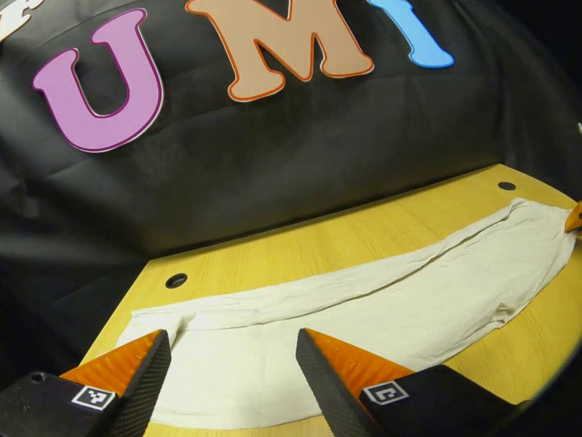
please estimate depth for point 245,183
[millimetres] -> 494 millimetres.
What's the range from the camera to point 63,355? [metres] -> 0.443 metres.
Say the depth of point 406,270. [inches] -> 13.7 inches.
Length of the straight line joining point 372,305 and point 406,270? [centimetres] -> 8.6 centimetres.
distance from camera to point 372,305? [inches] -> 12.2 inches.
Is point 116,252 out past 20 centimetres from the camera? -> Yes.
